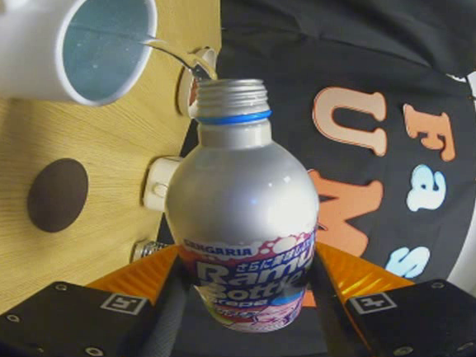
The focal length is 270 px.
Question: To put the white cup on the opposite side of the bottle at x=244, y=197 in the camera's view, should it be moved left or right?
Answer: right

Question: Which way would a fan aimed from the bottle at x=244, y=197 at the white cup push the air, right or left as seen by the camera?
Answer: left

